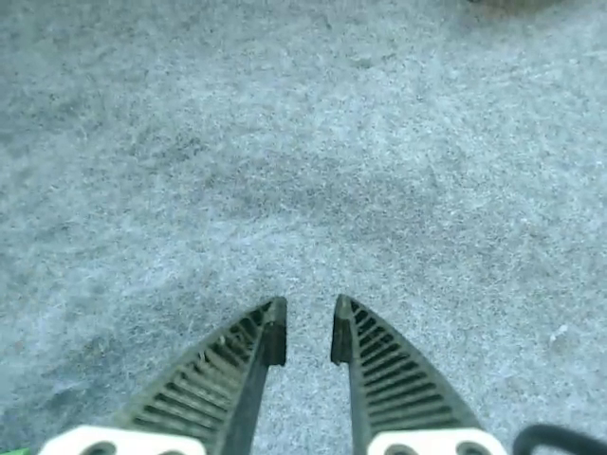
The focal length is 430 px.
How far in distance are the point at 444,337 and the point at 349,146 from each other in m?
0.117

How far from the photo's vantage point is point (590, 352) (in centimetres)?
22.5

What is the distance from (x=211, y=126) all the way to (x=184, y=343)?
12.1 cm

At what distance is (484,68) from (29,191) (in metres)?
0.285

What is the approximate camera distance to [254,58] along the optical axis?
0.890 feet

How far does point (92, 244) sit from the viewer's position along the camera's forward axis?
8.64 inches

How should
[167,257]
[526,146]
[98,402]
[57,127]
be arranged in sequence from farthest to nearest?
[526,146]
[57,127]
[167,257]
[98,402]

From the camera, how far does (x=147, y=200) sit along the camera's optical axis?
232 mm

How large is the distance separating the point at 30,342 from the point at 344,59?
23.6 cm

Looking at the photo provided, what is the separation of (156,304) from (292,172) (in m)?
0.099

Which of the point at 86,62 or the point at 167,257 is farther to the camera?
the point at 86,62

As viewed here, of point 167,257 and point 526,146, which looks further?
point 526,146

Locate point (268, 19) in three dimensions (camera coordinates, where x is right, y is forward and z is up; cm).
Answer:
(-3.1, 28.6, 13.9)

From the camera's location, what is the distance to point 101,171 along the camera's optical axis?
23.5cm

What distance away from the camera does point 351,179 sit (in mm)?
240

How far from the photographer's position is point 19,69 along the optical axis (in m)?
0.249

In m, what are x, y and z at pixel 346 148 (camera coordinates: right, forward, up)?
(0.018, 0.247, 0.046)

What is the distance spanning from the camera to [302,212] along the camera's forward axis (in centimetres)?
23.5

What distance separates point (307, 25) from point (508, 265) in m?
0.199

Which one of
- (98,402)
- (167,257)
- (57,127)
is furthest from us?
(57,127)

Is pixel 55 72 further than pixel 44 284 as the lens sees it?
Yes

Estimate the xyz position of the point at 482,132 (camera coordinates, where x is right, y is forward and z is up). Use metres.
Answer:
(0.103, 0.264, 0.059)

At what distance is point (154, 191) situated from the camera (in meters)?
0.234
